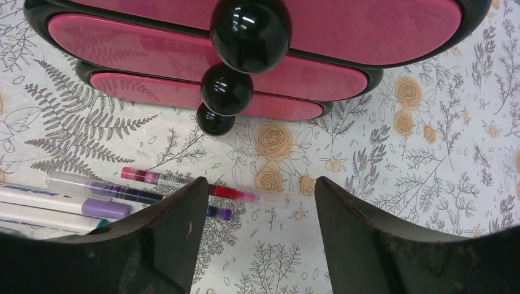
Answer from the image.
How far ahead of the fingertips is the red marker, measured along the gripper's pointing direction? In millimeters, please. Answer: 38 millimeters ahead.
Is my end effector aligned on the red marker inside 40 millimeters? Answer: no
